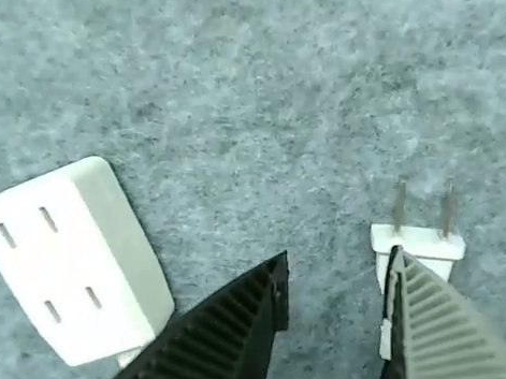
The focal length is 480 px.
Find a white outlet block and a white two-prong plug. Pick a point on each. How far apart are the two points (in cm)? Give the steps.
White outlet block: pixel (72, 260), depth: about 11.8 cm
White two-prong plug: pixel (418, 241), depth: about 13.1 cm
Offset in the image plane: about 8.7 cm
Depth offset = 13.1 - 11.8 = 1.3 cm
Straight-line distance = sqrt(offset in the image plane^2 + depth offset^2) = sqrt(8.7^2 + 1.3^2) = 8.8 cm
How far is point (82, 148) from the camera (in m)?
0.127
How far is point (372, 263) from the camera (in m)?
0.137
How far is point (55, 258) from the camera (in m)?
0.118
